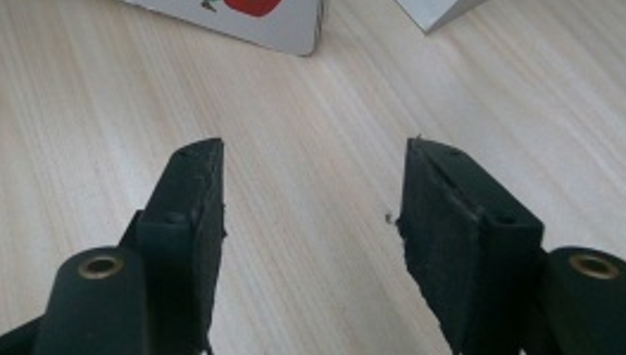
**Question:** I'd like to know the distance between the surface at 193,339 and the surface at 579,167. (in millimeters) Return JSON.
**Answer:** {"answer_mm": 168}

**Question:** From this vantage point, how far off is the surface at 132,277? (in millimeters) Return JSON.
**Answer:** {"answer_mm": 67}

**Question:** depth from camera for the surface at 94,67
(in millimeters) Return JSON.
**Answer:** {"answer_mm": 225}

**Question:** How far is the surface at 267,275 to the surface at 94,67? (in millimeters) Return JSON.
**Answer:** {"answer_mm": 124}

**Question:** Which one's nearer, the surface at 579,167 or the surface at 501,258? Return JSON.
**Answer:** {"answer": "surface at 501,258"}

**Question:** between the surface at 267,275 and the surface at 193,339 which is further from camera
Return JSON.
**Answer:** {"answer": "surface at 267,275"}

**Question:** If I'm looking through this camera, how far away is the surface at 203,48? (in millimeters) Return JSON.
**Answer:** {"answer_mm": 224}

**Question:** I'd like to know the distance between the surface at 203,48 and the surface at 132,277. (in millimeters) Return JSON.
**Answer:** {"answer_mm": 175}

